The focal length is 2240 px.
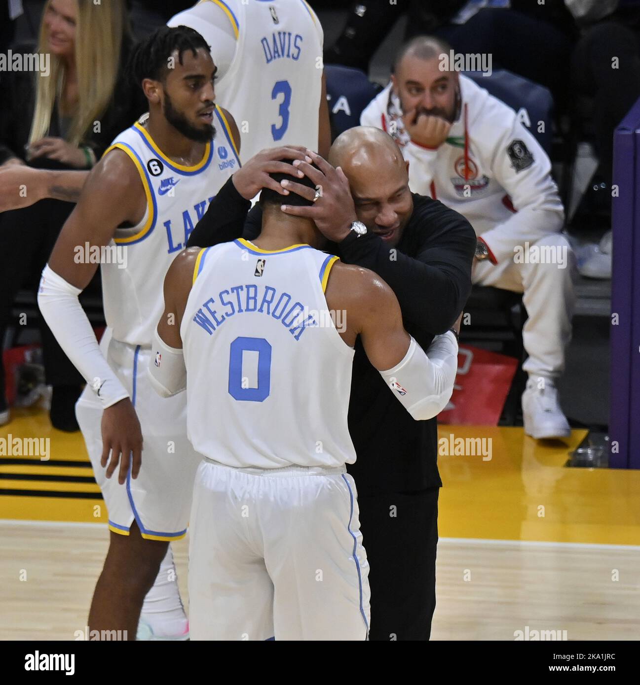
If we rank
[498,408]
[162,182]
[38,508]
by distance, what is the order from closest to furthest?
[162,182]
[38,508]
[498,408]

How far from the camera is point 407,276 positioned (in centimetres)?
467

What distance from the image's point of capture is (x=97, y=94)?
9.72m

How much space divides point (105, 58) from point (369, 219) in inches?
185

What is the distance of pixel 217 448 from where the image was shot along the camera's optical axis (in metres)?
4.67

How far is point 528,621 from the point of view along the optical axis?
23.0 feet

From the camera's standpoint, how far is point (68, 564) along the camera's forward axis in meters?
7.98

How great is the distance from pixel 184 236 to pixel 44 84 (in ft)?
13.9

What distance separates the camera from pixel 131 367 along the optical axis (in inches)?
241

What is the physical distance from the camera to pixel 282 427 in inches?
179

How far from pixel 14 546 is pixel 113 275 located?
101 inches

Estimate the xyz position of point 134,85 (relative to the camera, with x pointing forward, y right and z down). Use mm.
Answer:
(10734, -887, -1236)

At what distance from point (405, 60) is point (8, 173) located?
14.0 ft

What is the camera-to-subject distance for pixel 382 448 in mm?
5117

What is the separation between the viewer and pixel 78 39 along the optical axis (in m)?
9.22

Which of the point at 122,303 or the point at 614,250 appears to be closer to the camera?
the point at 122,303

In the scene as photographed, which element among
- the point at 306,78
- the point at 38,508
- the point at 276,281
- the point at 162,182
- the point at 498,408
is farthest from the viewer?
the point at 498,408

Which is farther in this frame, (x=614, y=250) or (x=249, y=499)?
(x=614, y=250)

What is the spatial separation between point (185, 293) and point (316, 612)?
0.73m

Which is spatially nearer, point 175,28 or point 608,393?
point 175,28

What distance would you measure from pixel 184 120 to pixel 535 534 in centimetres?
312

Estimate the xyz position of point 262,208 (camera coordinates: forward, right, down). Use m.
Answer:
(4.75, -0.12, -0.28)

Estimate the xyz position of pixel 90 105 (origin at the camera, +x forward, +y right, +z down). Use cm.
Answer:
(983, -101, -104)
